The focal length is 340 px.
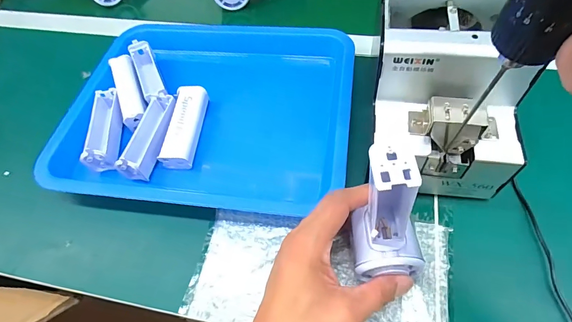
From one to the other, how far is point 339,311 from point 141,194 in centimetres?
24.5

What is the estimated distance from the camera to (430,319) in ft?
0.945

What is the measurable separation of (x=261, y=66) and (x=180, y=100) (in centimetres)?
17.1

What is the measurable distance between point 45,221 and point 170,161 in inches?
5.44

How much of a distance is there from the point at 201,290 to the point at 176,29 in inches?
14.94

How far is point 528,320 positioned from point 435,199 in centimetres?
12.2

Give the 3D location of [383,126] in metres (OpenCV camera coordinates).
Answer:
(0.088, -0.032, 0.300)

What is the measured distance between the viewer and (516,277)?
0.974ft

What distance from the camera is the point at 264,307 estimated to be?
0.266 m

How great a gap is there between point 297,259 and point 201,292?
116mm

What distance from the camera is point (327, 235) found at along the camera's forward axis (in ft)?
0.848

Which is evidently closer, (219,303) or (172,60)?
(219,303)

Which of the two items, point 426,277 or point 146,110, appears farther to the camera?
point 146,110

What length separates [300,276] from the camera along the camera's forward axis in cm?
25.1

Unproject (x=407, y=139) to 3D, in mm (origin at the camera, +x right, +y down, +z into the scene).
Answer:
(107, -19, 289)

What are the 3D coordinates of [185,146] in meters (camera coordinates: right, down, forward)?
(-0.110, -0.016, 0.376)

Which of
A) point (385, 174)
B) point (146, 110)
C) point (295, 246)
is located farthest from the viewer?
point (146, 110)

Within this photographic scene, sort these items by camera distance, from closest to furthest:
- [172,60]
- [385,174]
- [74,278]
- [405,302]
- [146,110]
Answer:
[385,174] < [405,302] < [74,278] < [146,110] < [172,60]

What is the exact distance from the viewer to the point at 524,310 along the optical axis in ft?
0.944

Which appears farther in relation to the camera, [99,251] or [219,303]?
[99,251]

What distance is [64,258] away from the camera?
36.5 centimetres

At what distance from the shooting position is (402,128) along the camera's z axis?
296mm

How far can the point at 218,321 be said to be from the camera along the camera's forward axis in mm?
309
